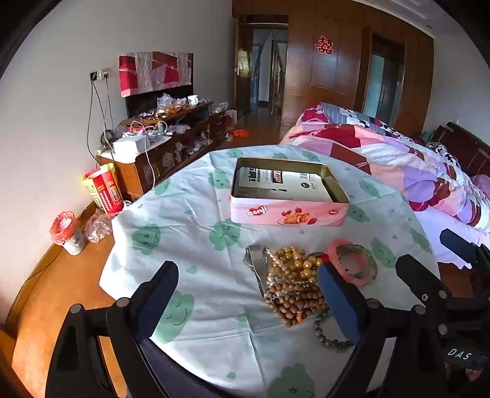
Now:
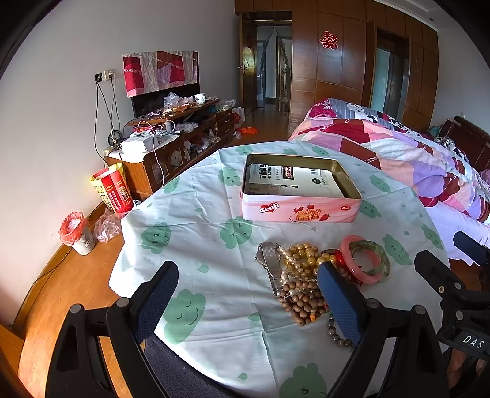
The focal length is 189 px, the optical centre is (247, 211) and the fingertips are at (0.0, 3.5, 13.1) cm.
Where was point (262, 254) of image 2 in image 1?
[249, 257]
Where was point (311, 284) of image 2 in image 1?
[298, 286]
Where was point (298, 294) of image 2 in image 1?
[284, 295]
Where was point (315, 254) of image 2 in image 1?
[302, 257]
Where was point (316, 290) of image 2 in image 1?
[303, 292]
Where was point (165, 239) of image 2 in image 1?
[155, 241]
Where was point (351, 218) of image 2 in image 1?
[338, 222]
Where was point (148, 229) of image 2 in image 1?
[138, 230]
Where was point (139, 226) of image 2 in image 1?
[130, 227]
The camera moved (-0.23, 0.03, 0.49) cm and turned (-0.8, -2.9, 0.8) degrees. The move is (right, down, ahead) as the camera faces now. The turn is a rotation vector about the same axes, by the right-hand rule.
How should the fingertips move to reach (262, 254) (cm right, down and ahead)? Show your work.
Match in image 1: (249, 257)
Lens distortion: small
Corrected for the turn = (249, 257) rotated by (0.8, 2.9, -0.8) degrees = (259, 254)
Parallax in x = 259 − 262 = -3 px, too small to triangulate
Depth by eye ≈ 23.7 cm
Right of the camera ≈ 1.9 cm
Down from the camera ≈ 5.6 cm
Offset = (right, down, depth) − fingertips = (1.9, 5.6, 23.7) − (0.0, 3.5, 13.1) = (1.9, 2.1, 10.6) cm
Between the fingers? no
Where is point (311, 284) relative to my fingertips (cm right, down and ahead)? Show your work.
Match in image 1: (298, 286)
Lens distortion: small
Corrected for the turn = (298, 286) rotated by (0.8, 2.9, -0.8) degrees = (309, 283)
Parallax in x = 309 − 311 = -2 px, too small to triangulate
Depth by eye ≈ 18.5 cm
Right of the camera ≈ 7.0 cm
Down from the camera ≈ 8.0 cm
Offset = (right, down, depth) − fingertips = (7.0, 8.0, 18.5) − (0.0, 3.5, 13.1) = (7.0, 4.5, 5.4) cm
Between the fingers? no
